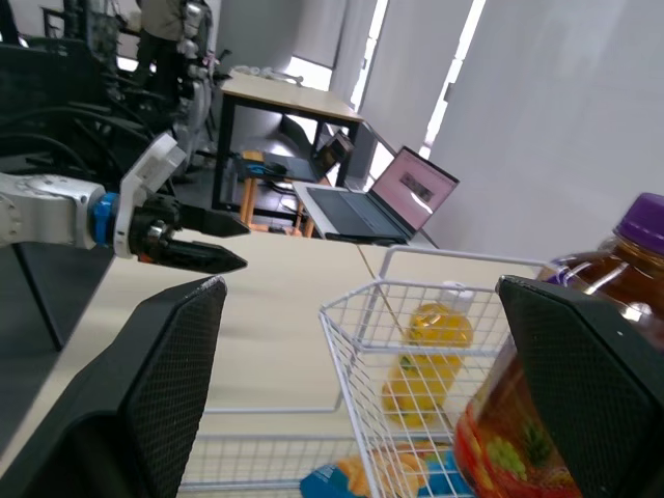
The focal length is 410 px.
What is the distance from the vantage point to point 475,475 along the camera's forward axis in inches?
7.33

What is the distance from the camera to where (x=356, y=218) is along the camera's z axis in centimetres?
117.6

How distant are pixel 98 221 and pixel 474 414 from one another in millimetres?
342

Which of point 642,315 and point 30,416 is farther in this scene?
point 30,416

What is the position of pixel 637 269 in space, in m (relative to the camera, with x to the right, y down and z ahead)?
(0.113, 0.006, 0.149)

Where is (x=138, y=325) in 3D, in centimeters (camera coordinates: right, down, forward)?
(-3.4, 1.3, 7.0)

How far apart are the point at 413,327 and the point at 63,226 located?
32.5cm

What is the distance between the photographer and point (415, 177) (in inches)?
47.49

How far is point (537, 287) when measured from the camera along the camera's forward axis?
0.088 m

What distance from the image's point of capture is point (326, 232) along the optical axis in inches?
41.89

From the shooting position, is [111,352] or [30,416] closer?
[111,352]

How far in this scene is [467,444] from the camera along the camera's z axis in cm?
19.4

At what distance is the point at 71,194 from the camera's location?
35.0 cm

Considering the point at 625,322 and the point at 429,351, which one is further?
the point at 429,351

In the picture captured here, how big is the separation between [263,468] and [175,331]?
1.023 feet

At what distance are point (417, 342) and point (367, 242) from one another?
73.1 cm

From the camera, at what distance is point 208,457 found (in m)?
0.331

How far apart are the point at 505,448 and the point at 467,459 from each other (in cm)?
2.5

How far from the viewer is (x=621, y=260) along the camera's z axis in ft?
0.506

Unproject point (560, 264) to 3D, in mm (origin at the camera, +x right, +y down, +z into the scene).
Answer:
(96, 5, 171)

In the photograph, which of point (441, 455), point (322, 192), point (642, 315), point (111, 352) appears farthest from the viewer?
point (322, 192)

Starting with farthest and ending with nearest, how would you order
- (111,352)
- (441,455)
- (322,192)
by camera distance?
(322,192)
(441,455)
(111,352)

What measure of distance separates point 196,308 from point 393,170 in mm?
1258
